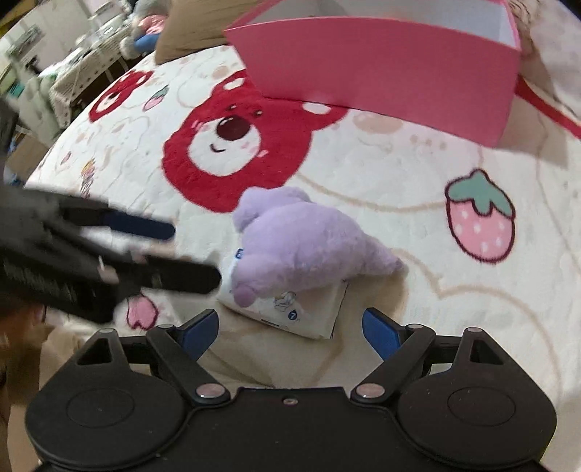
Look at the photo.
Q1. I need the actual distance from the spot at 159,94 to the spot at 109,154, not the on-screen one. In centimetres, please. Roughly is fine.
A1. roughly 16 centimetres

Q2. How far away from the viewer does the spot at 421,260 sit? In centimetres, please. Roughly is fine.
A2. Close to 17 centimetres.

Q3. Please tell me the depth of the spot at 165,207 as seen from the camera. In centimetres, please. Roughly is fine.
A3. Roughly 26 centimetres from the viewpoint.

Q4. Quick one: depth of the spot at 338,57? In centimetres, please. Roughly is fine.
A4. Somewhere near 19 centimetres.

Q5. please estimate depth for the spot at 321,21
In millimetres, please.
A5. Maybe 159 millimetres.

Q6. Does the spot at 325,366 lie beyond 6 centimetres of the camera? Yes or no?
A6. Yes

